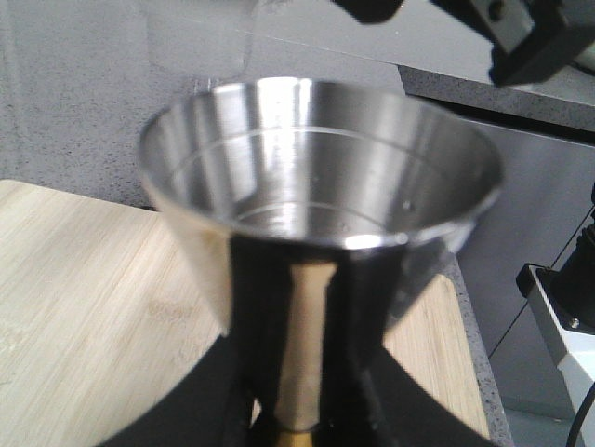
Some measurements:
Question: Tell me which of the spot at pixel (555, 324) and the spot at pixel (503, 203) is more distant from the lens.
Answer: spot at pixel (503, 203)

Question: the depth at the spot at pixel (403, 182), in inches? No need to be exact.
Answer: 4

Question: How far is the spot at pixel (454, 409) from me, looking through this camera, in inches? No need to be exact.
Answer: 8

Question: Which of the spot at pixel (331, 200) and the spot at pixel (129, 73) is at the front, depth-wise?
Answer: spot at pixel (331, 200)

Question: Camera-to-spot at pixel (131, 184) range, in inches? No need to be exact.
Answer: 13

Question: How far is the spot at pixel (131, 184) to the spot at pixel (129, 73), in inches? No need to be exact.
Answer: 8

